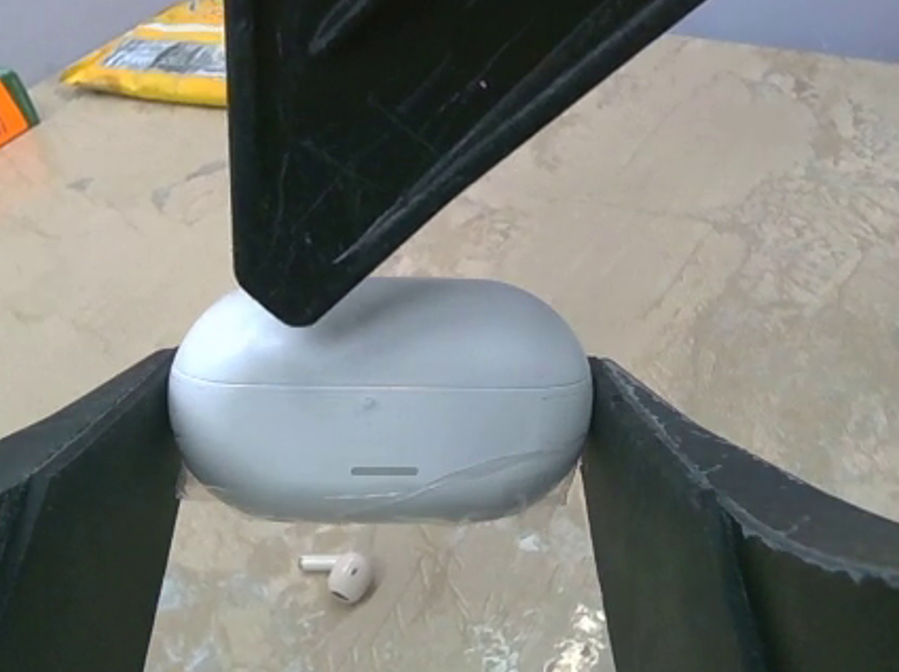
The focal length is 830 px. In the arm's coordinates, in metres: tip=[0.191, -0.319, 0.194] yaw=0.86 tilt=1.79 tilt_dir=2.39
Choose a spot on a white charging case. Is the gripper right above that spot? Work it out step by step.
White charging case: pixel (432, 402)
Where the gripper would land: (384, 385)
Error right in the image ≈ 0.011 m
Error up in the image ≈ -0.020 m
Image right, in the arm's axes = (cos(yaw), sin(yaw)) = (cos(0.86), sin(0.86)) = (0.652, 0.758)
Image up, in the arm's axes = (-sin(yaw), cos(yaw)) = (-0.758, 0.652)
Move = error right · image right + error up · image up = 0.011 · (0.652, 0.758) + (-0.020) · (-0.758, 0.652) = (0.022, -0.005) m
New position = tip + move = (0.191, -0.319) + (0.022, -0.005) = (0.213, -0.324) m
Length of the move = √(0.022² + (-0.005)²) = 0.023 m
Lined up (within 0.02 m)? 0.023 ≥ 0.02, so no
